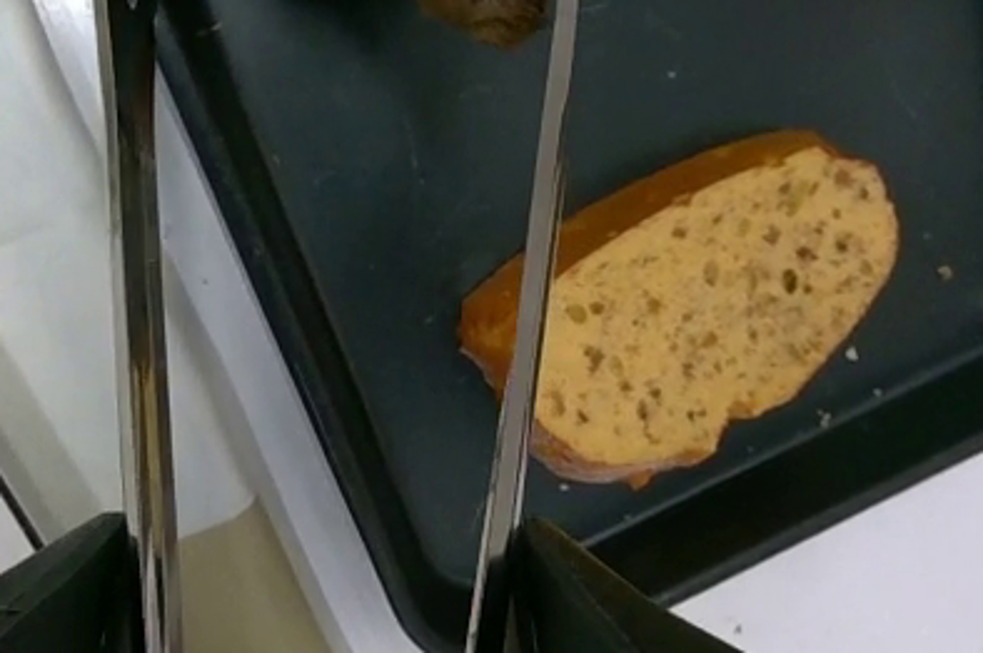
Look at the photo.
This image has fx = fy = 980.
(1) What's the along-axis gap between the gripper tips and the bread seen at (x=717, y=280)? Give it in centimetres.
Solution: 10.1 cm
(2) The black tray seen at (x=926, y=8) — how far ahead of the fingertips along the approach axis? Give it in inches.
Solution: 6.6 in
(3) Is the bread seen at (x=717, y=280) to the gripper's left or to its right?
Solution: Right
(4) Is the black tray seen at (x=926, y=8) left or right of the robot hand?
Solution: Right
